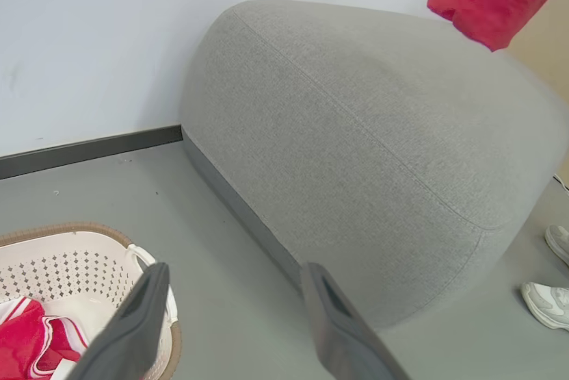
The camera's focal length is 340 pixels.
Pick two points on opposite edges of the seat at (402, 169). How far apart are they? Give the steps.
True size ≈ 55.1 cm
Endpoints: (195, 52), (516, 234)
Size in the image = √((516 − 195)² + (234 − 52)²) = 369 px
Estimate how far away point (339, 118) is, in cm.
42.7
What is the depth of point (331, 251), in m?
0.48
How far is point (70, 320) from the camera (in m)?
0.46
